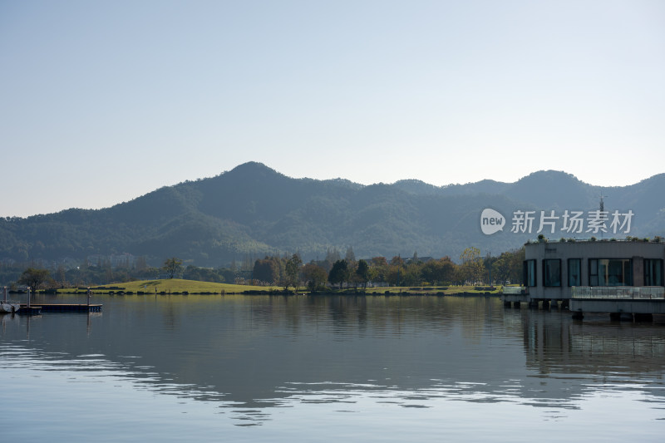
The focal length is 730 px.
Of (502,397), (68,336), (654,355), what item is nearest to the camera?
(502,397)

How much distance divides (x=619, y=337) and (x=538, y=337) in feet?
20.9

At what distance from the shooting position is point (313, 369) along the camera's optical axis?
40.9 m

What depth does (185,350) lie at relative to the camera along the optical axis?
52.0 meters

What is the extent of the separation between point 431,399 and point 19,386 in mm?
19345

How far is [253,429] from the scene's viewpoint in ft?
82.3

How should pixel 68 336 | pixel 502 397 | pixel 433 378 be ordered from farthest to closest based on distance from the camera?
pixel 68 336, pixel 433 378, pixel 502 397

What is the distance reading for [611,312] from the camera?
247 ft

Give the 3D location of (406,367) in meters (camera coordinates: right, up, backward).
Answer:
(4.21, -8.28, -41.56)

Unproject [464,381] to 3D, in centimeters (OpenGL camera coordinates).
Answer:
(646, -783, -3603)

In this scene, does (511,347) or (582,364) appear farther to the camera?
(511,347)

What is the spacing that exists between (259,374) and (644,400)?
61.4ft

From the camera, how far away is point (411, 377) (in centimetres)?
3747

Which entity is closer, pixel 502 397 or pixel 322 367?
pixel 502 397

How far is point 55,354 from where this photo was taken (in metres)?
50.1

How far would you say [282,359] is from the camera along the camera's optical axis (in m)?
45.9

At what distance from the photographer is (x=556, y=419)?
26.4m

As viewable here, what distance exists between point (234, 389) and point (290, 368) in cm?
817

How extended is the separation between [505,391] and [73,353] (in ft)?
103

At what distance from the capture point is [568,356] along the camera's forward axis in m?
45.3

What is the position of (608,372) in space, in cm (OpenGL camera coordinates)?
(1416, -777, -3775)

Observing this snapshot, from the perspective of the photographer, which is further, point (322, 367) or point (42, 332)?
point (42, 332)

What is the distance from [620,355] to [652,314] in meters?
30.3
